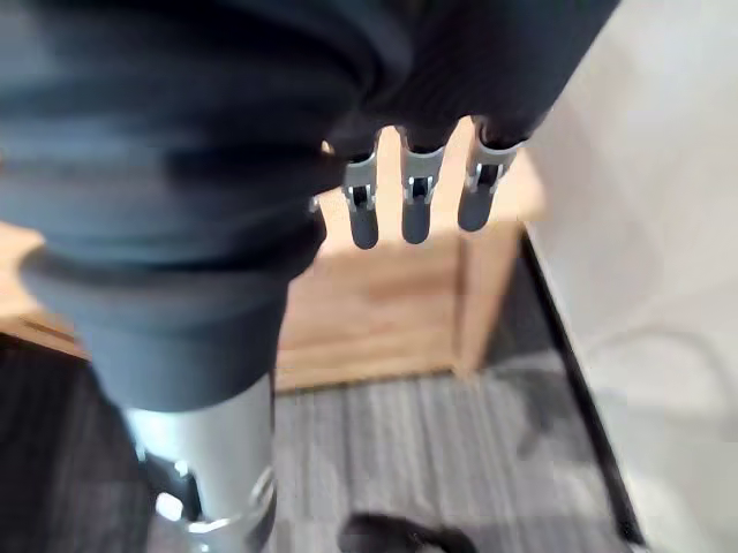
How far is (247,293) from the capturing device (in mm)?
69

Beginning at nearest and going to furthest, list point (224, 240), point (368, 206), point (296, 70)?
point (296, 70)
point (224, 240)
point (368, 206)

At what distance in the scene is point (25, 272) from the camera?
6.4 cm

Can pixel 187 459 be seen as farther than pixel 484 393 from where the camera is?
No

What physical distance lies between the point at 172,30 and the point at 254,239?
31 millimetres

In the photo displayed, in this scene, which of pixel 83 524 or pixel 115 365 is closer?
pixel 115 365

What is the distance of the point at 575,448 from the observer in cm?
64.1

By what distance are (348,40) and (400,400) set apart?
2.409ft

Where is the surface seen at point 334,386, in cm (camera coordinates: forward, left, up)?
(75.1, 3.4, -19.1)

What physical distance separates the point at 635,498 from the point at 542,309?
355 millimetres

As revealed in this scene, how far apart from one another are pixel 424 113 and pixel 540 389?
73.8 centimetres

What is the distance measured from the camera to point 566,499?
2.011 ft

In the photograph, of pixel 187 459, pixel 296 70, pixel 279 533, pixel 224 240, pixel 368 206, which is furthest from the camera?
pixel 279 533

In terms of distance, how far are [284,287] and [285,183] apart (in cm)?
2.7

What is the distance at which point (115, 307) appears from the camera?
0.212 feet

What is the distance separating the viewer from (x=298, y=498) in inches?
26.83

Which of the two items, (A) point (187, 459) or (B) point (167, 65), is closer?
(B) point (167, 65)

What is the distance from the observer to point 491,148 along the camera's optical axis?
115mm

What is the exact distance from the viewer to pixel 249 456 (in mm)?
105

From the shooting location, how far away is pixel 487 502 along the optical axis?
628mm

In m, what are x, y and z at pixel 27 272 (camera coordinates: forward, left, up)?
(0.064, 0.057, 0.004)

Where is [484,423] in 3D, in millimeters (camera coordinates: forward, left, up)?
(683, -249, -242)

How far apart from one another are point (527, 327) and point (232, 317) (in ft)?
2.55
